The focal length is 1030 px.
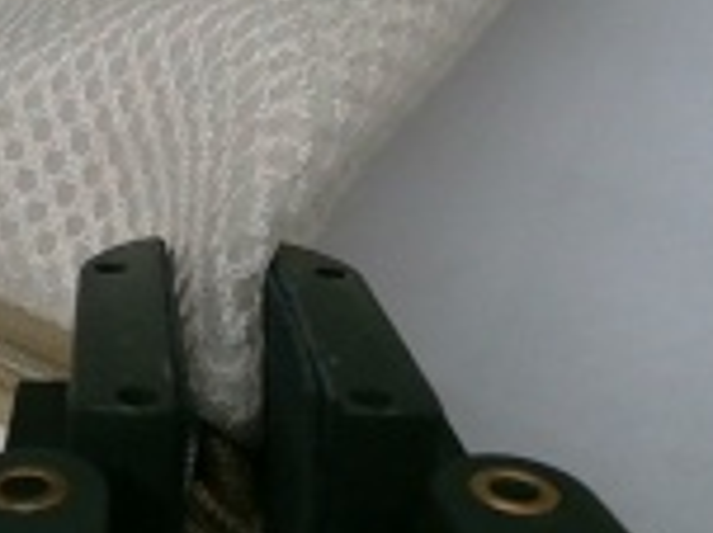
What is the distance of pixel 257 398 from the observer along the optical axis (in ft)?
0.318

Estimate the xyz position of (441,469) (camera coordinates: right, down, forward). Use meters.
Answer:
(0.006, 0.014, 0.075)

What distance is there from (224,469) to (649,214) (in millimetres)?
94

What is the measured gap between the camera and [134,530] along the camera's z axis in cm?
7.5

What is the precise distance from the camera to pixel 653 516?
0.461 ft

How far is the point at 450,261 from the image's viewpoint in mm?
164

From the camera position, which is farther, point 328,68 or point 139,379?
point 328,68

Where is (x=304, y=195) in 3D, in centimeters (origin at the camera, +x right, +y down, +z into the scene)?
(-0.6, -0.8, 11.5)

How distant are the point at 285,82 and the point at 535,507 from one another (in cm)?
6.7

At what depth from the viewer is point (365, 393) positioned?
78 millimetres

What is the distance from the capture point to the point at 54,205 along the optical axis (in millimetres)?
121

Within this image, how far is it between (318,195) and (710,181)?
7.6 cm

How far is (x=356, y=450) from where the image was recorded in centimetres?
7.6

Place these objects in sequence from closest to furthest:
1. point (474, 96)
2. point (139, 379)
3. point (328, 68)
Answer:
1. point (139, 379)
2. point (328, 68)
3. point (474, 96)

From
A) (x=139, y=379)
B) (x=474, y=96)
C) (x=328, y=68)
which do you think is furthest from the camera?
(x=474, y=96)

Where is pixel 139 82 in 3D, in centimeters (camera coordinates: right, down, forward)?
(-2.7, -2.3, 12.7)

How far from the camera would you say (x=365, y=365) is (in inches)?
3.22

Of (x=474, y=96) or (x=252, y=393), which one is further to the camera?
(x=474, y=96)

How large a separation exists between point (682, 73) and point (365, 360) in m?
0.119

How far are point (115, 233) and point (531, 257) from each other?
0.229ft

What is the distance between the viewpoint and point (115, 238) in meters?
0.118

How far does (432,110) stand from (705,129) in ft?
0.136
